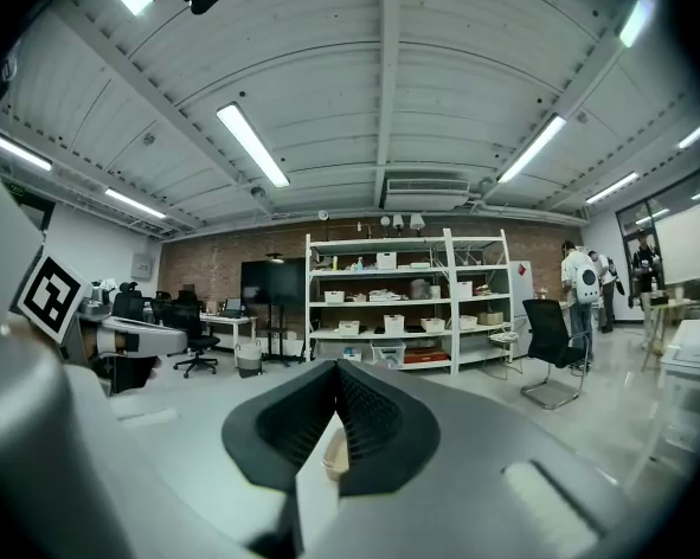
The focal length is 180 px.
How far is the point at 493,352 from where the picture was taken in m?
2.434

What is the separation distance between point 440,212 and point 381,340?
2592mm

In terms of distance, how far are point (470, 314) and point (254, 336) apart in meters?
4.001

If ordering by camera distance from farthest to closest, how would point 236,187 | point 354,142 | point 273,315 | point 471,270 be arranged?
point 273,315 → point 471,270 → point 236,187 → point 354,142

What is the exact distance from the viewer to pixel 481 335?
2.890 metres

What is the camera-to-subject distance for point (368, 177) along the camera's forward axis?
106.12 inches

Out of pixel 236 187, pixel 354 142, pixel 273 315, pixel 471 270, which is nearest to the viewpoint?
pixel 354 142

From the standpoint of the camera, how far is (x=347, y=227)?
11.104 feet

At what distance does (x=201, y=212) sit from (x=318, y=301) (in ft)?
11.446

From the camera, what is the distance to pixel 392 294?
2.678 m

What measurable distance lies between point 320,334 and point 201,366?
2101 mm

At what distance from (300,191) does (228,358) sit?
11.273 ft

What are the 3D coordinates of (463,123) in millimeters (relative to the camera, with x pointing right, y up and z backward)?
(1449, 1891, -1556)

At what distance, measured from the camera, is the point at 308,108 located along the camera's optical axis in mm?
1418

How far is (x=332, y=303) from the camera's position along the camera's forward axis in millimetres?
2506

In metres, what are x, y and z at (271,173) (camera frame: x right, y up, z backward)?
(-0.989, 1.354, -1.939)

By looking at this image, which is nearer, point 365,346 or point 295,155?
point 295,155

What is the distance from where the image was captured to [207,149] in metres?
1.552

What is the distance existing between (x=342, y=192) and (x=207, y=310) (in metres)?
3.688

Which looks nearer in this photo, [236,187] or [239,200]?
[236,187]

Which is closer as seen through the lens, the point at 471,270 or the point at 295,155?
the point at 295,155

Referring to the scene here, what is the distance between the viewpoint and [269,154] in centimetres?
162.7

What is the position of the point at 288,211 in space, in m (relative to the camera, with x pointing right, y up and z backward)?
(-1.321, 1.468, -3.554)
